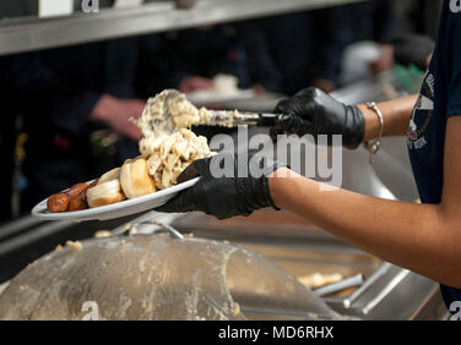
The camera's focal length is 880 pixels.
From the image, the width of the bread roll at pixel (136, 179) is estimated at 5cm.
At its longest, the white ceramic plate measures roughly 22cm.
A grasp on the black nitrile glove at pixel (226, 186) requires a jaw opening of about 9cm.
